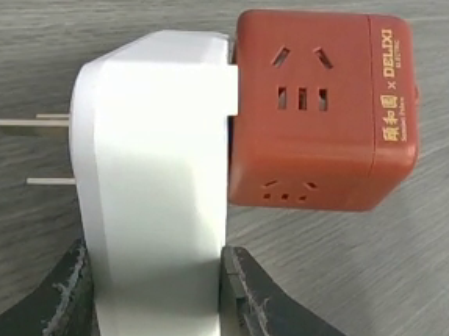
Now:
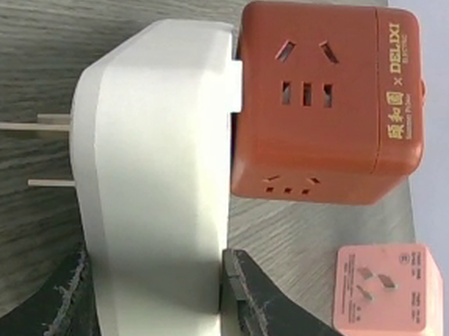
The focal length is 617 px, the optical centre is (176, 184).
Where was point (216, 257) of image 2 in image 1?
on the gripper
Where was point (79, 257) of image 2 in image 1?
on the gripper
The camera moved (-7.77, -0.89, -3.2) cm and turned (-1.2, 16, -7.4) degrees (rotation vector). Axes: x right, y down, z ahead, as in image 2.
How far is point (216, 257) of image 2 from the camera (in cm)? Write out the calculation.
In image 1: it moves with the camera, so can't triangulate
Depth by eye ≈ 14.1 cm
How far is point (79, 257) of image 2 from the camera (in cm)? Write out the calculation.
In image 1: it moves with the camera, so can't triangulate
Depth by eye ≈ 13.5 cm
